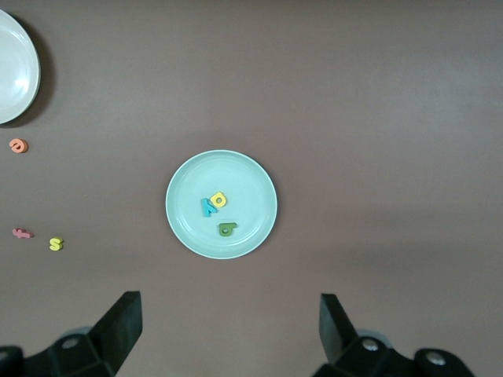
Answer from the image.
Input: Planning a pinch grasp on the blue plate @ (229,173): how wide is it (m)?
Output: 0.199 meters
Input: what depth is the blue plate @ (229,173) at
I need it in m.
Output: 0.552 meters
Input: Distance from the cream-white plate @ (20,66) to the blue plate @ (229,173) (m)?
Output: 0.416 meters
